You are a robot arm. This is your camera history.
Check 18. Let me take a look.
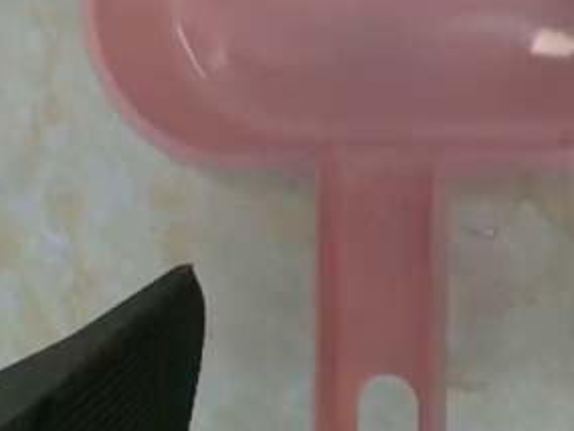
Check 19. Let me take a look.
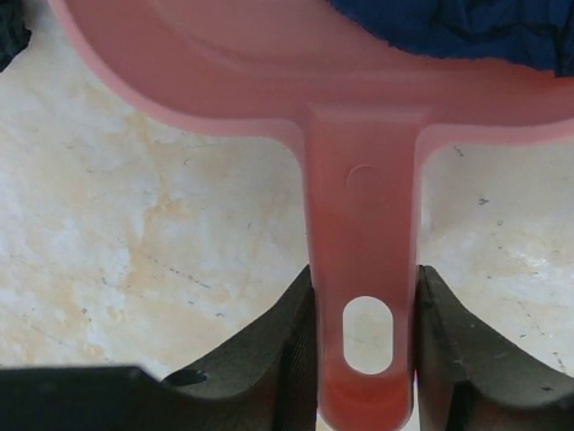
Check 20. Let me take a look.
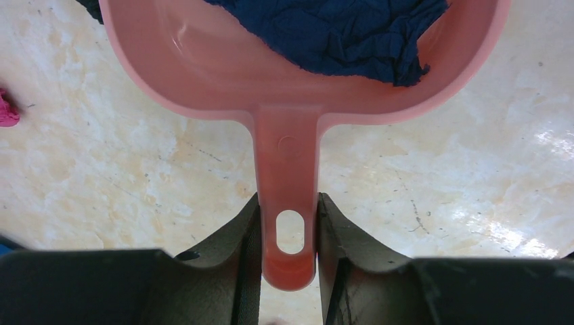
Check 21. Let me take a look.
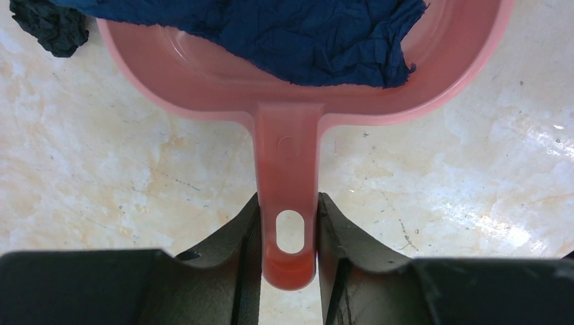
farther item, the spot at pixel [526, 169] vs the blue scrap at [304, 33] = the spot at pixel [526, 169]
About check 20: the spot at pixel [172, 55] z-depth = 5 inches
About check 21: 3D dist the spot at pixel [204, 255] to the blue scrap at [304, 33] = 4 inches
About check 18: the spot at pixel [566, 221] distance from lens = 8 inches
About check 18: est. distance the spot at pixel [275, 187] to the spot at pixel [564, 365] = 3 inches
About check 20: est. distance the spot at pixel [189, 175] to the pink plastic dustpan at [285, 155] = 4 inches
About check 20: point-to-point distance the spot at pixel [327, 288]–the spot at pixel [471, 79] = 5 inches
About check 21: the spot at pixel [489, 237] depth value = 7 inches
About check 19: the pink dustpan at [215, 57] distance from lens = 5 inches
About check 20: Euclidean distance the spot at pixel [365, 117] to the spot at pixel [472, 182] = 4 inches
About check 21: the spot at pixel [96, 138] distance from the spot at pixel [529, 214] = 10 inches
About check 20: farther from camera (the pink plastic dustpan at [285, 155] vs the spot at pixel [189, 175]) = the spot at pixel [189, 175]
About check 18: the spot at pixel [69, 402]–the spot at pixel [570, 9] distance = 6 inches
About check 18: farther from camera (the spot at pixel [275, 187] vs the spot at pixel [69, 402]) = the spot at pixel [275, 187]
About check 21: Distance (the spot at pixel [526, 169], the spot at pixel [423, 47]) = 4 inches
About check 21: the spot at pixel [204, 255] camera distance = 3 inches
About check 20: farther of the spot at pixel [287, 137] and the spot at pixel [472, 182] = the spot at pixel [472, 182]
